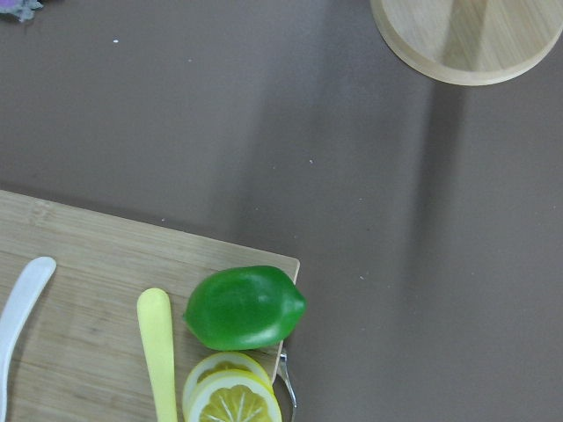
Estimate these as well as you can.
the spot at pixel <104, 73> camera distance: 320 millimeters.
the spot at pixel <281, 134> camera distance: 307 millimeters.
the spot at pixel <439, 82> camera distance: 310 millimeters.
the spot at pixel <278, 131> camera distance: 308 millimeters.
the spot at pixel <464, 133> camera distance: 303 millimeters.
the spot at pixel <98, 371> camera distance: 271 millimeters.
